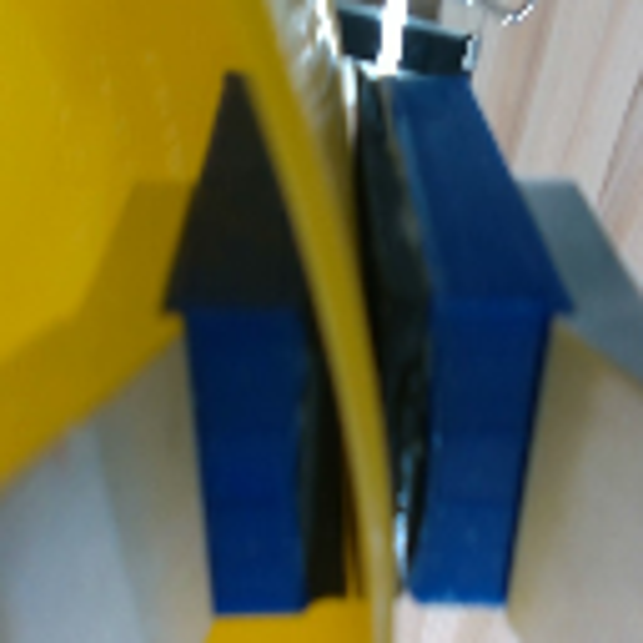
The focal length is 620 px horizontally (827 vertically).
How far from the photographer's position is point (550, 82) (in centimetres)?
37.5

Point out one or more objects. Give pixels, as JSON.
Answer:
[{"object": "yellow dish", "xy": [102, 228]}]

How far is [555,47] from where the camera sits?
366mm

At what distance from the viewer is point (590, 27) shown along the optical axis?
14.32 inches

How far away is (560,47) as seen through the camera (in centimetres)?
36.6
